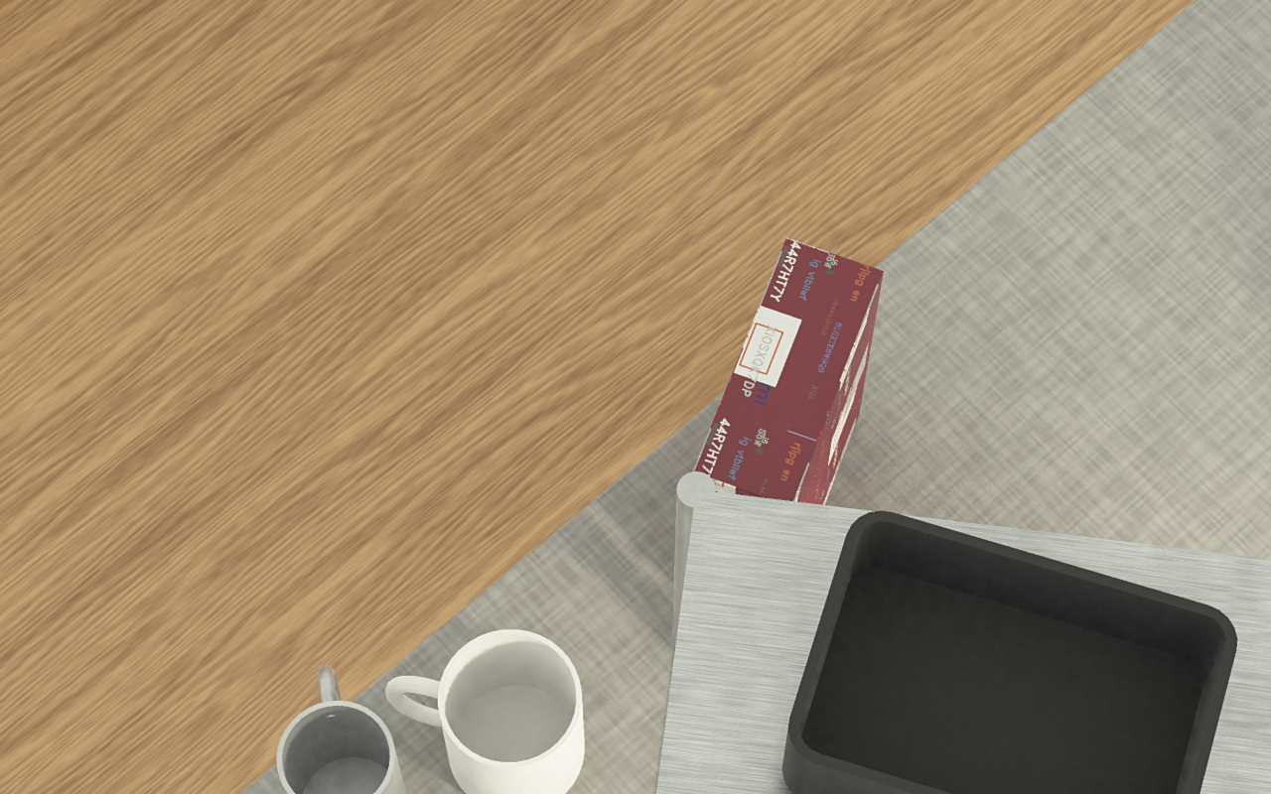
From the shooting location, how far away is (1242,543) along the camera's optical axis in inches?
78.44

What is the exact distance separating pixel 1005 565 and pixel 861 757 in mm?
128

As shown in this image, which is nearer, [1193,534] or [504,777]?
[504,777]

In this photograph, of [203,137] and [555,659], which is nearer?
[555,659]

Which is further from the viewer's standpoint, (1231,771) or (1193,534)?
(1193,534)

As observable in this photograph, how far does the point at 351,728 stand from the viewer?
187.9 centimetres

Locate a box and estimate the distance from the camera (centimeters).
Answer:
(796, 380), 179.6 centimeters

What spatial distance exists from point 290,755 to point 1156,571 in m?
0.52

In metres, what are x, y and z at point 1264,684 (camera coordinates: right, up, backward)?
(0.334, -0.153, -1.678)

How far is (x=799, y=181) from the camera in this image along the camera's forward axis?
3.00 m

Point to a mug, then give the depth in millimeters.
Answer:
[504, 714], 1946 millimeters

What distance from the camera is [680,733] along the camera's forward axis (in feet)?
5.47

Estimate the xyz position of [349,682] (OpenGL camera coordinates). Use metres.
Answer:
(-0.254, -0.253, -2.806)

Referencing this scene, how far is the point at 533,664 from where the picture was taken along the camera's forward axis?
190.8cm

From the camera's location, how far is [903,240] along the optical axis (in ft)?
9.75

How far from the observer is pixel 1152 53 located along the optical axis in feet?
6.98

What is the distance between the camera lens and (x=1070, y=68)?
3.04 meters

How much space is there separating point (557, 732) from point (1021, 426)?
359mm

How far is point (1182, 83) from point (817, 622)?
23.73 inches
